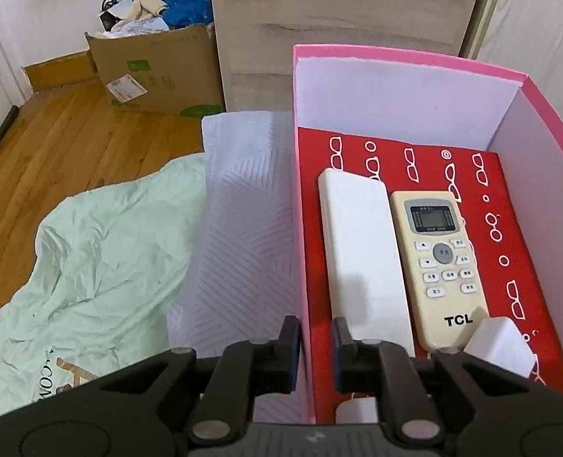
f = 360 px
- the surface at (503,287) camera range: 23.8 centimetres.
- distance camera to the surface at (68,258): 60.6 centimetres.
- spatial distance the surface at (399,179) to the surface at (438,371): 22.4 centimetres.
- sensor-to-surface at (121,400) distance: 6.4 centimetres.
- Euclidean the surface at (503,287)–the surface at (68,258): 69.4 centimetres.
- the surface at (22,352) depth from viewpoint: 53.4 centimetres.
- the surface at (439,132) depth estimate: 29.6 centimetres.
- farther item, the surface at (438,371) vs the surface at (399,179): The surface at (399,179).
